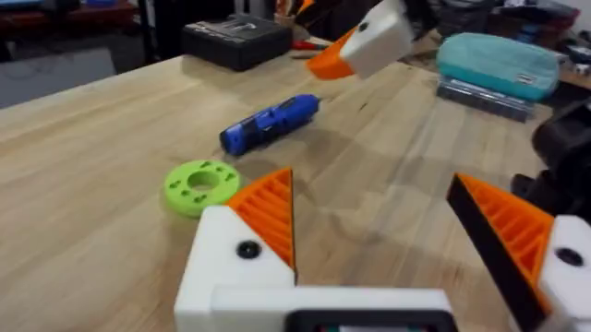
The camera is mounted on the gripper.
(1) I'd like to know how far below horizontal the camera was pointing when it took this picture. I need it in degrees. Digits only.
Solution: 36
